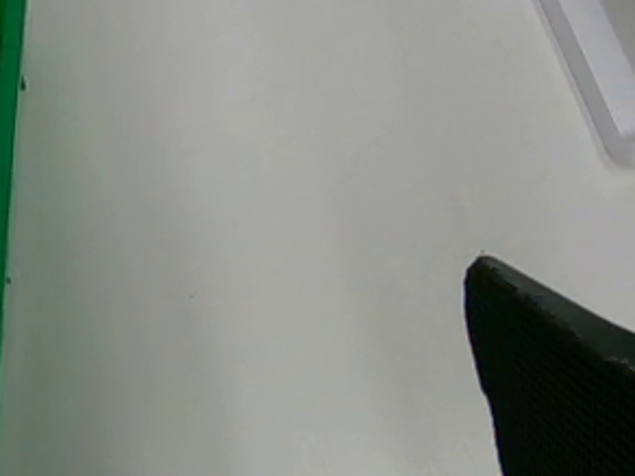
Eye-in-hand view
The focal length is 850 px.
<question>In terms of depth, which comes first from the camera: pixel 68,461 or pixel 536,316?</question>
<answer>Weighing pixel 68,461 against pixel 536,316 for camera distance, the nearer is pixel 536,316.</answer>
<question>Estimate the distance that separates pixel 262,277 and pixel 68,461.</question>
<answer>Pixel 262,277 and pixel 68,461 are 14.8 centimeters apart.</answer>
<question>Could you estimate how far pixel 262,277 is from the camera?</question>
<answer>The distance from the camera to pixel 262,277 is 50.1 centimeters.</answer>
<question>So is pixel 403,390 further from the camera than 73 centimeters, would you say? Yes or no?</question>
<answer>no</answer>
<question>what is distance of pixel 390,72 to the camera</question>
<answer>The image puts pixel 390,72 at a depth of 56.4 centimeters.</answer>
